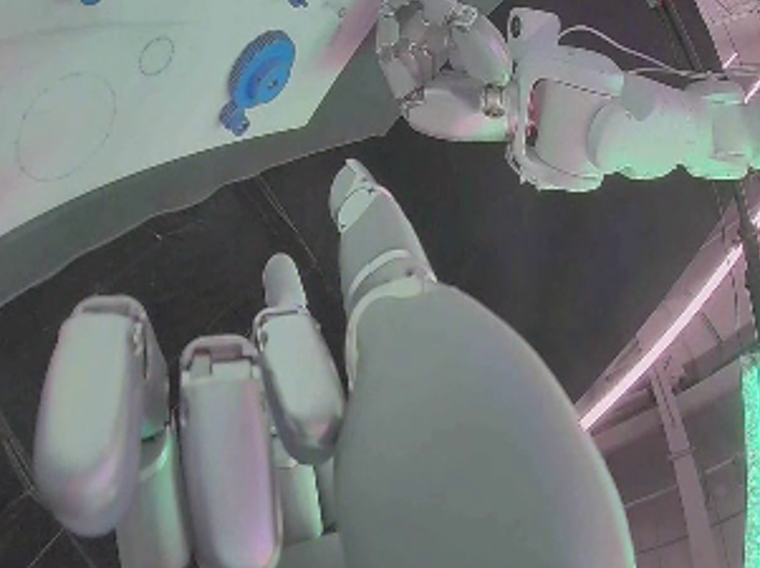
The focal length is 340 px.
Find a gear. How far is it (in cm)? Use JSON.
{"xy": [261, 64], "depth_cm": 22.4}
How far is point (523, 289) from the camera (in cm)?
111.7
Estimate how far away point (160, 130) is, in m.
0.203
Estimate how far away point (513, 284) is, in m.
1.117
